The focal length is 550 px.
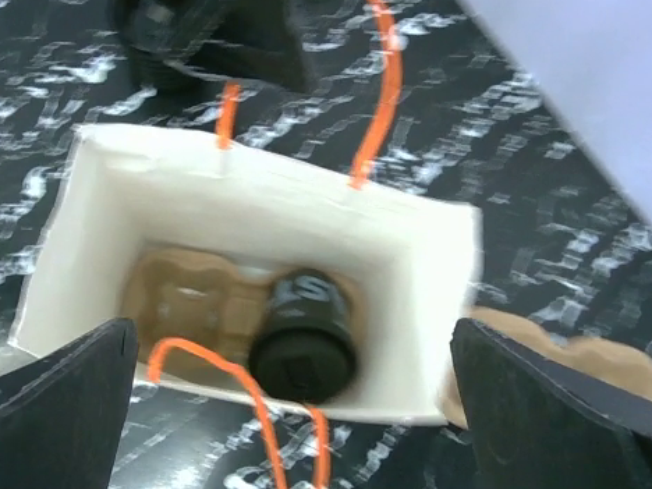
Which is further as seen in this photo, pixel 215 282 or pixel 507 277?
pixel 507 277

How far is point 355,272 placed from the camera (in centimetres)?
44.7

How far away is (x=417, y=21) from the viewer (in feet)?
2.139

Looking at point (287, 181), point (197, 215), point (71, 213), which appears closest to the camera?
point (71, 213)

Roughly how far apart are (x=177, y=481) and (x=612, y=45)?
582 mm

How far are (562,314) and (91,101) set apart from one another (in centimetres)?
54.0

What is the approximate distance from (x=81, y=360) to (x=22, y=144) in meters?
0.510

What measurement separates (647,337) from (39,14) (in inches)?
29.00

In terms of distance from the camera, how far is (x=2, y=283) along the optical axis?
1.618ft

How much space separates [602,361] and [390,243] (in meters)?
0.298

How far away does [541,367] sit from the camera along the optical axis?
105mm

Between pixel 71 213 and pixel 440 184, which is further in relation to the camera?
pixel 440 184

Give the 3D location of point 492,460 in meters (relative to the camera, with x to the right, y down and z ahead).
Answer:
(0.036, 0.047, 0.118)

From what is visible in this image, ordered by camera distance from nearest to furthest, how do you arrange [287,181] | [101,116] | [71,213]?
[71,213] < [287,181] < [101,116]

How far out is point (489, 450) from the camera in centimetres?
12.0

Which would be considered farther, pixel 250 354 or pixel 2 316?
pixel 2 316

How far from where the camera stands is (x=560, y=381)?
9.8 centimetres

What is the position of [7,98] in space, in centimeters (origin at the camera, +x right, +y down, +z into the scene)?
(-32.5, -15.0, 54.1)

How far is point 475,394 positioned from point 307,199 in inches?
8.32

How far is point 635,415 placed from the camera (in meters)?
0.082

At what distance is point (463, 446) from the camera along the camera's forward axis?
0.526 m

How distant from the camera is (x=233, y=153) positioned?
294 mm

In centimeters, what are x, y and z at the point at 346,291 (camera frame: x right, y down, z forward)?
(1.7, 4.1, 47.8)
